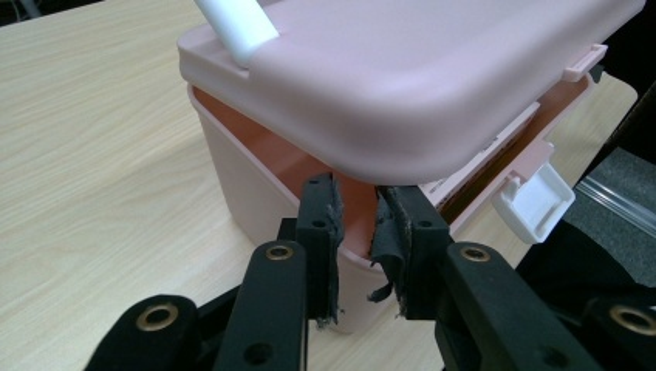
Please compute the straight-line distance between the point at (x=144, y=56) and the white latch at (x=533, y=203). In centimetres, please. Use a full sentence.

In the real scene, the point at (x=144, y=56) and the white latch at (x=533, y=203) are separated by 42.9 centimetres, point to point.

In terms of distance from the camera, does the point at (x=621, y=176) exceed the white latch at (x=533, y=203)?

yes

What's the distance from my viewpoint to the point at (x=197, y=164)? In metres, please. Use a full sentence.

The distance between the lens and the point at (x=197, y=164) is 0.309 metres.

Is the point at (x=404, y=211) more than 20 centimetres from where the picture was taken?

no

